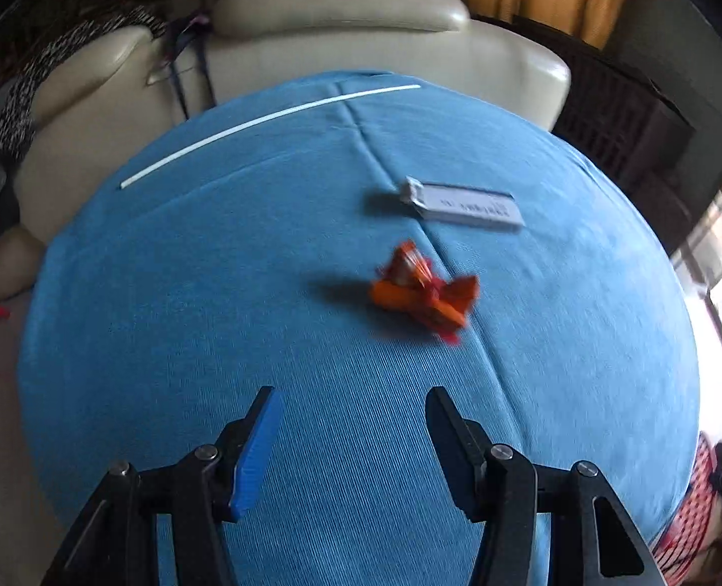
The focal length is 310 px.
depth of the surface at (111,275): 224 mm.
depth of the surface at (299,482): 148 mm.
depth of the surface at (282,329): 204 mm.
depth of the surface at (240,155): 333 mm.
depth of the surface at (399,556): 125 mm.
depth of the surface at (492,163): 353 mm.
